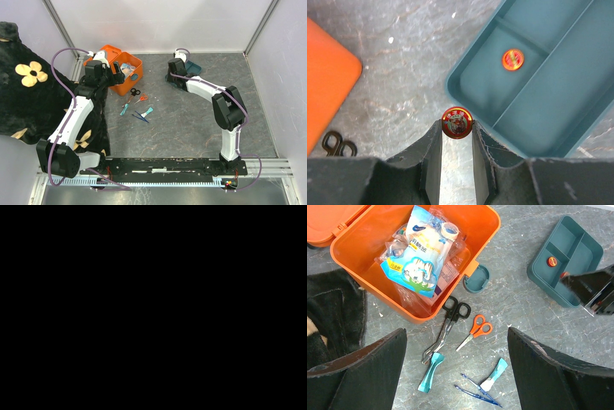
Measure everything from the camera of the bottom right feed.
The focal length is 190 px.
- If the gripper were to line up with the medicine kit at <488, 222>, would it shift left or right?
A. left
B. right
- B
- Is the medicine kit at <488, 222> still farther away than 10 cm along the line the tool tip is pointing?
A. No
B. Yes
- B
